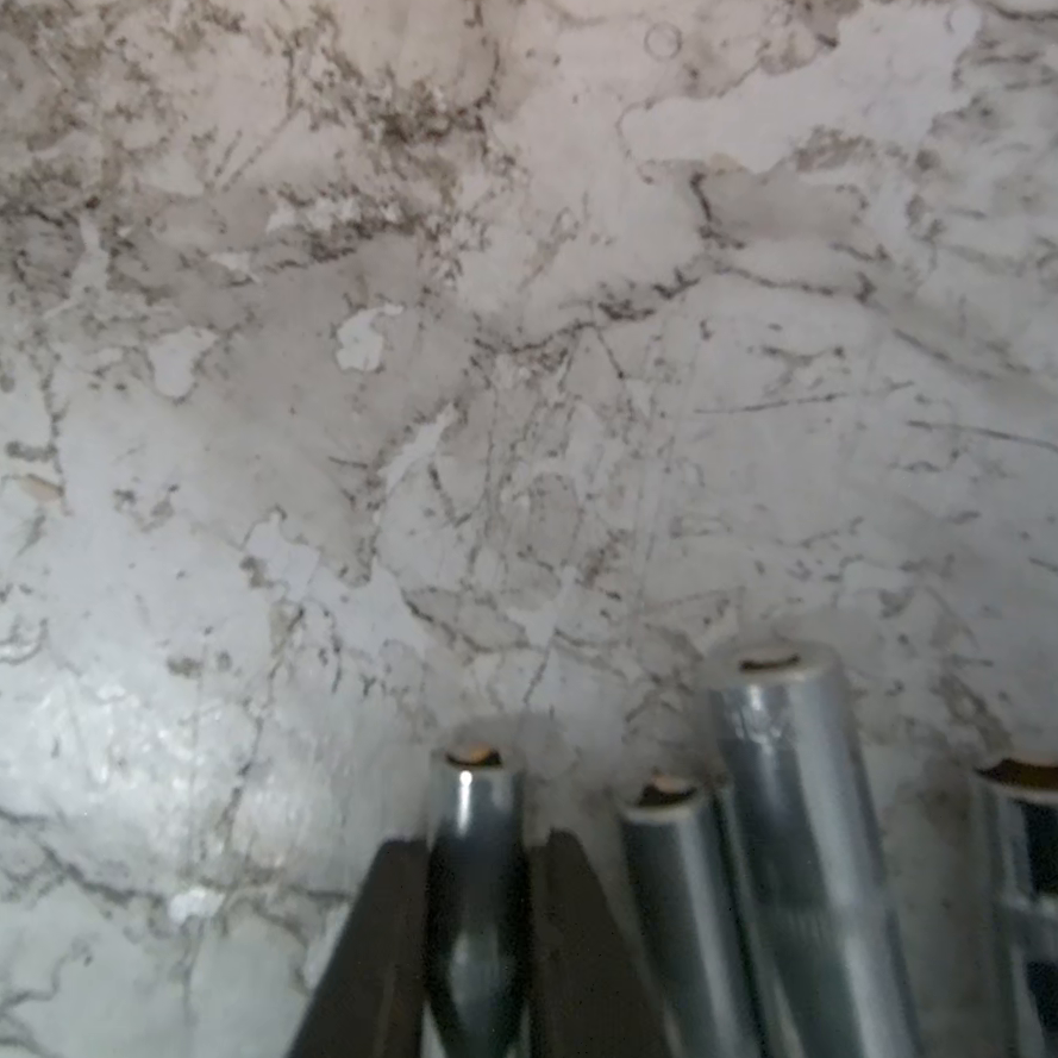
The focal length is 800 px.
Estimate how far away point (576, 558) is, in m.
0.102
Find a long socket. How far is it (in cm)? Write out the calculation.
Position in the image: (805, 825)
Edges: (749, 922), (889, 894)
Apparent size = √((889 − 749)² + (922 − 894)²) = 143 px
True size ≈ 1.5 cm
Distance from the camera = focal length × true size / apparent size = 800 × 1.5 / 143 = 8.4 cm
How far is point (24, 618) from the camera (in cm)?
10.5
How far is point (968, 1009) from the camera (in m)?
0.097
